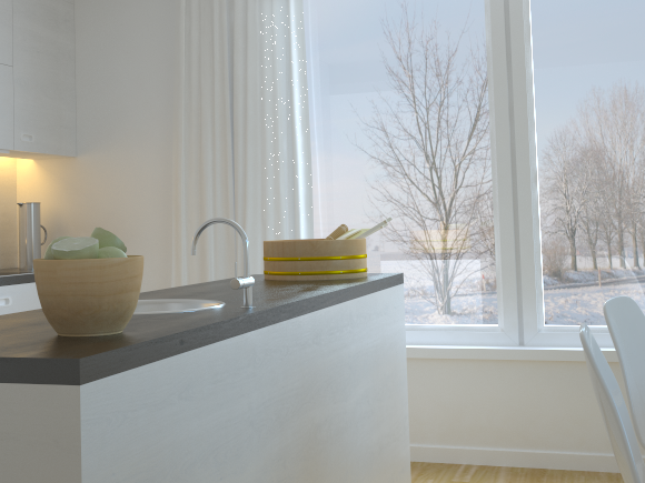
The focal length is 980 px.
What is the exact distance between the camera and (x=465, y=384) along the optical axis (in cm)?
475

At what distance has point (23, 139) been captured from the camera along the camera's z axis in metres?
4.84

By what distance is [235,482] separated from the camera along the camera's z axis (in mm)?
2072

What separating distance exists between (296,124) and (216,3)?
0.78m

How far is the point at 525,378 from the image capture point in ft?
15.3

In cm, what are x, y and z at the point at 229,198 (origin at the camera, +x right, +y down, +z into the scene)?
(-47, -22, 496)

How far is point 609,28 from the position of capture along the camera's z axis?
4.62 meters

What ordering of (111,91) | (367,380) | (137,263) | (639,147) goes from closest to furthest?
(137,263)
(367,380)
(639,147)
(111,91)

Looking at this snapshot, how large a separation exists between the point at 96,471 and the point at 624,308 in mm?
1986

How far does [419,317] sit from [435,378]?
0.31 meters

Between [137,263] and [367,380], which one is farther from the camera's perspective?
[367,380]

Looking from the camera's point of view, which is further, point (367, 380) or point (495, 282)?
point (495, 282)

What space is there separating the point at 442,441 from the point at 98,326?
3.27 meters

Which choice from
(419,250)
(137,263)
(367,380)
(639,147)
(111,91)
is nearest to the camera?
(137,263)

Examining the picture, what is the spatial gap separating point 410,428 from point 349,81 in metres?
1.73

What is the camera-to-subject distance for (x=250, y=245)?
491cm

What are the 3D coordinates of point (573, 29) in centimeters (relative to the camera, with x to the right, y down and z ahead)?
(118, -100, 466)

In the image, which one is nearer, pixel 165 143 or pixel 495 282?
pixel 495 282

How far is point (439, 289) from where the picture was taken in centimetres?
487

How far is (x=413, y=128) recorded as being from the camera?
192 inches

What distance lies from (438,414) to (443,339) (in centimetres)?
36

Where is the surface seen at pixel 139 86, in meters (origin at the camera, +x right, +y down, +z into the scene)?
(-0.98, -0.83, 5.19)

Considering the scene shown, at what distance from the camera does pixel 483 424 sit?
15.5 ft
